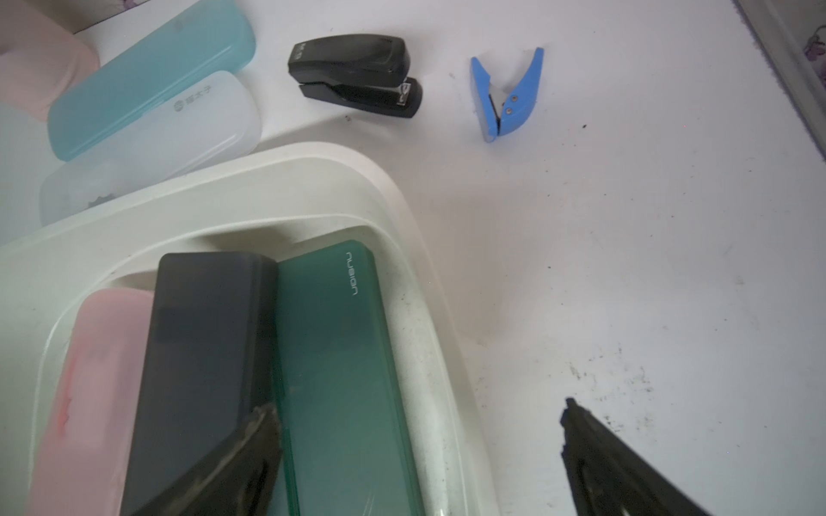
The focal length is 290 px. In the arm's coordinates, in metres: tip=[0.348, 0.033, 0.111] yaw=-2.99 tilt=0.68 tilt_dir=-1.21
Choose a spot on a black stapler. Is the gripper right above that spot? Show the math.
Black stapler: pixel (348, 70)
Where the gripper would land: (440, 368)
Gap right in the image ≈ -0.062 m
Gap up in the image ≈ 0.195 m
Image right, in the arm's axes = (cos(yaw), sin(yaw)) = (cos(-2.99), sin(-2.99)) = (-0.989, -0.151)
Image up, in the arm's axes = (-sin(yaw), cos(yaw)) = (0.151, -0.989)
Move = gap right × image right + gap up × image up = -0.062 × (-0.989, -0.151) + 0.195 × (0.151, -0.989) = (0.091, -0.183) m
Goal = tip + move = (0.348, 0.033) + (0.091, -0.183) = (0.439, -0.150) m
Distance to move = √(0.091² + (-0.183)²) = 0.204 m
Lined up (within 0.02 m)? 0.204 ≥ 0.02, so no
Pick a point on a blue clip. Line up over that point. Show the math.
Blue clip: pixel (503, 110)
Where the gripper would land: (440, 368)
Gap right in the image ≈ 0.046 m
Gap up in the image ≈ 0.164 m
Image right, in the arm's axes = (cos(yaw), sin(yaw)) = (cos(-2.99), sin(-2.99)) = (-0.989, -0.151)
Image up, in the arm's axes = (-sin(yaw), cos(yaw)) = (0.151, -0.989)
Move = gap right × image right + gap up × image up = 0.046 × (-0.989, -0.151) + 0.164 × (0.151, -0.989) = (-0.021, -0.169) m
Goal = tip + move = (0.348, 0.033) + (-0.021, -0.169) = (0.327, -0.136) m
Distance to move = √((-0.021)² + (-0.169)²) = 0.170 m
Already lined up (within 0.02 m)? 0.170 ≥ 0.02, so no
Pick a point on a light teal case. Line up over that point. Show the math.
Light teal case: pixel (204, 41)
Where the gripper would land: (440, 368)
Gap right in the image ≈ -0.220 m
Gap up in the image ≈ 0.268 m
Image right, in the arm's axes = (cos(yaw), sin(yaw)) = (cos(-2.99), sin(-2.99)) = (-0.989, -0.151)
Image up, in the arm's axes = (-sin(yaw), cos(yaw)) = (0.151, -0.989)
Move = gap right × image right + gap up × image up = -0.220 × (-0.989, -0.151) + 0.268 × (0.151, -0.989) = (0.258, -0.232) m
Goal = tip + move = (0.348, 0.033) + (0.258, -0.232) = (0.606, -0.199) m
Distance to move = √(0.258² + (-0.232)²) = 0.347 m
Already lined up (within 0.02 m)? 0.347 ≥ 0.02, so no
